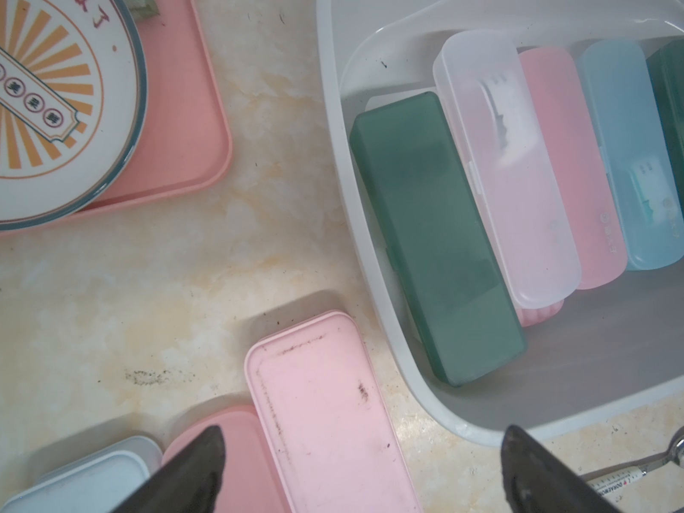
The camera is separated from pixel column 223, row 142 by 24.5 centimeters.
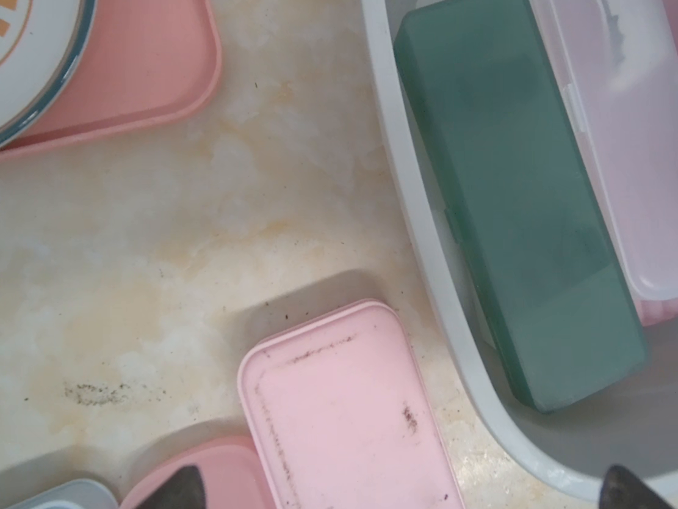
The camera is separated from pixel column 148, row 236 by 23.9 centimeters.
